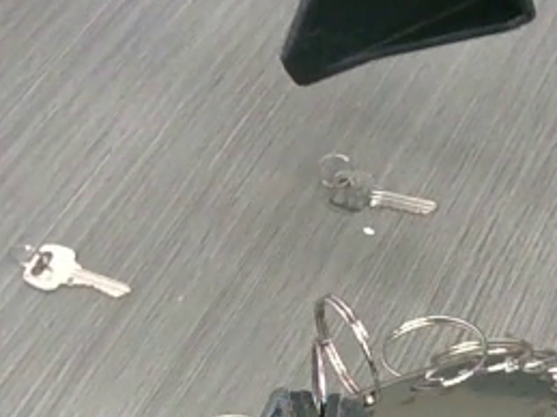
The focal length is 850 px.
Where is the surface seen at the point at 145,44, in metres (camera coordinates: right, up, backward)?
(-0.074, 0.091, -0.495)

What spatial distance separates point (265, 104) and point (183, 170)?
0.06 m

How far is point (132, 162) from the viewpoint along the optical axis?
44.6 centimetres

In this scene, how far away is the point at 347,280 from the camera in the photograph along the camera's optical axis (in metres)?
0.39

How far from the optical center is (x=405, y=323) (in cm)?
37.6

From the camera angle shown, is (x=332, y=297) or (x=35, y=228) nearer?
(x=332, y=297)

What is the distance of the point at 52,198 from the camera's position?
43.6 cm

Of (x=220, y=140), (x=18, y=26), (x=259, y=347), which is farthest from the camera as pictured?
(x=18, y=26)

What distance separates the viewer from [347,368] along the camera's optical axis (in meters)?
0.36

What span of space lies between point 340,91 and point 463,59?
0.07 metres

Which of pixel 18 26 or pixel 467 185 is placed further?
pixel 18 26

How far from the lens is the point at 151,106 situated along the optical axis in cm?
46.7

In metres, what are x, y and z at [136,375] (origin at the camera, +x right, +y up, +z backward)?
(-0.063, -0.074, -0.375)

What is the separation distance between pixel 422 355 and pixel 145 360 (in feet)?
0.41

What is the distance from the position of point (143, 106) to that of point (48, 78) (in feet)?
0.20

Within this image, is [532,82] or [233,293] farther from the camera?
[532,82]

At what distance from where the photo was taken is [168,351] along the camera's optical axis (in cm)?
38.0

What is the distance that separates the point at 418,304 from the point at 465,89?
135 mm

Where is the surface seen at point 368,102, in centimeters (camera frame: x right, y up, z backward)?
(4.9, 5.6, -45.6)

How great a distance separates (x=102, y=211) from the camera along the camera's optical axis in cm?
42.9

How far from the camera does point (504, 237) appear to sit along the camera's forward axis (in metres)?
0.40

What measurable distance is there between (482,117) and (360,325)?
14.1cm

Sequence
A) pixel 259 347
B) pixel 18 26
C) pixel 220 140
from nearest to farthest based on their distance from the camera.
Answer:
pixel 259 347
pixel 220 140
pixel 18 26
